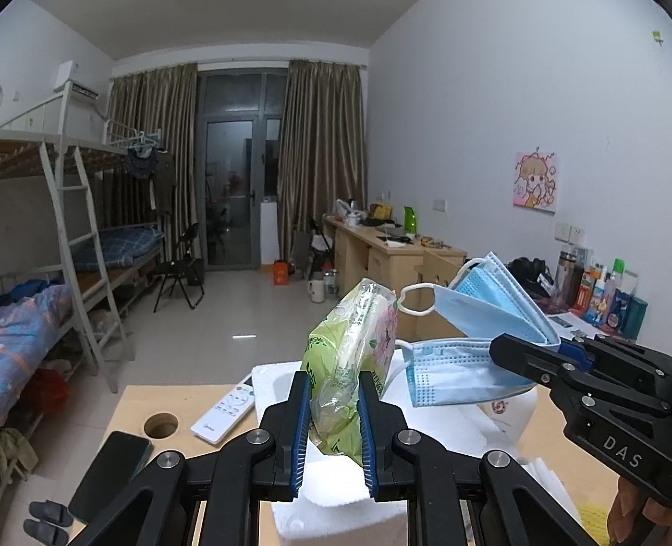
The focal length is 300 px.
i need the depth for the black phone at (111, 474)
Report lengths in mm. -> Its depth is about 213 mm.
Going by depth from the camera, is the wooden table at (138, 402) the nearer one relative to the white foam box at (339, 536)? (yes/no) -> no
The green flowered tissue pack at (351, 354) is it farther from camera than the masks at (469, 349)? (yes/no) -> no
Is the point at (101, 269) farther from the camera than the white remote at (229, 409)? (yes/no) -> yes
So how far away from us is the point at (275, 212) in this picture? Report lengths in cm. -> It's about 335.9 cm away.
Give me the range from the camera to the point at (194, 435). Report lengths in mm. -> Estimated at 319 mm.
